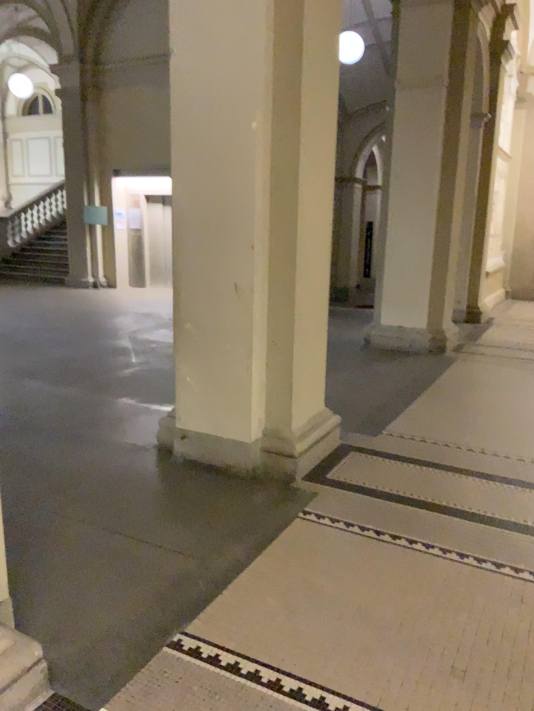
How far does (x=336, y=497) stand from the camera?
11.1 ft

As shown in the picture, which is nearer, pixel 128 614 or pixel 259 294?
pixel 128 614

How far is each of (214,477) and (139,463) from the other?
0.52 m

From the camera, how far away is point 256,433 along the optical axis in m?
3.66

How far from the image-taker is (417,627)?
89.1 inches

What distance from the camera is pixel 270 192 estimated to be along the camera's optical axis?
3.44 metres

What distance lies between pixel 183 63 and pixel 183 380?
186 cm

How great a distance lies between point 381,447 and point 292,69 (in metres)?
2.46

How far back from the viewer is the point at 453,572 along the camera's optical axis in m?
2.64

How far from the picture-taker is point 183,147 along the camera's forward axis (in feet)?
11.2

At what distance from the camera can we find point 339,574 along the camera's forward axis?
2596mm

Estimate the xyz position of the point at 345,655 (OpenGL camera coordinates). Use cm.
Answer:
(27, -107, -211)

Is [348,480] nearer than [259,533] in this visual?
No

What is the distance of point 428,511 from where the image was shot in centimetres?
320

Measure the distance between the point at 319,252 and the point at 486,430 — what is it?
6.16ft

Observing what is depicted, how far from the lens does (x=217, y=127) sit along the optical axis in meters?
3.30

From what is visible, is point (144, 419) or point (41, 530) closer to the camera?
point (41, 530)

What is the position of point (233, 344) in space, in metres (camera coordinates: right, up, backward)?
(-0.20, 0.05, -3.54)

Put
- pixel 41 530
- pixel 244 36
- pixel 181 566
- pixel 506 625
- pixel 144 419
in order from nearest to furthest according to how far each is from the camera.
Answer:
pixel 506 625, pixel 181 566, pixel 41 530, pixel 244 36, pixel 144 419

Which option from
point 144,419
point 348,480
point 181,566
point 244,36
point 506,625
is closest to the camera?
point 506,625

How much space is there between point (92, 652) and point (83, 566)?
1.93 feet

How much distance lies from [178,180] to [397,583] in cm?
245

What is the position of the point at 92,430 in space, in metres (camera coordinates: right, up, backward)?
(-1.28, -0.56, -4.31)
